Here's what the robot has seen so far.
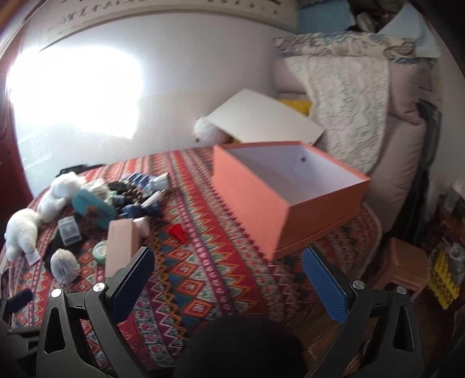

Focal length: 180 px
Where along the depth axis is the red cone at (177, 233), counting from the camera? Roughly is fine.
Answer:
about 361 mm
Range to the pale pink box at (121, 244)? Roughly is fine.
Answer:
about 268 mm
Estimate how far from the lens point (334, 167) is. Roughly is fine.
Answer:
about 490 mm
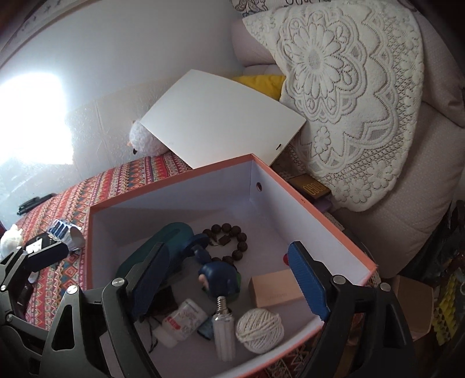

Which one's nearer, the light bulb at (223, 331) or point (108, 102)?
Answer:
the light bulb at (223, 331)
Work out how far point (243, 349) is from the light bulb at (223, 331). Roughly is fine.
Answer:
about 49 mm
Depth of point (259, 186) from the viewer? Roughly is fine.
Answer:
about 376 mm
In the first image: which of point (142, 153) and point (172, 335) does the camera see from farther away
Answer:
point (142, 153)
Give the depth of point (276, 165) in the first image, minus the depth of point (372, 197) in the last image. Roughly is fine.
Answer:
314 mm
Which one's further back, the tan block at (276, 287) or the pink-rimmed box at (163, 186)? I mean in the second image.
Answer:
the pink-rimmed box
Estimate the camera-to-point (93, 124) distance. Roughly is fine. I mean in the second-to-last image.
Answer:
about 673 mm
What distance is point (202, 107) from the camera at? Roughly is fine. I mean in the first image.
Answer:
about 889 mm
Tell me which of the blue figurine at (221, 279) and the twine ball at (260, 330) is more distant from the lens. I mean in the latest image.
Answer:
the blue figurine
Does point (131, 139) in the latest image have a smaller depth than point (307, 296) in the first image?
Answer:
no
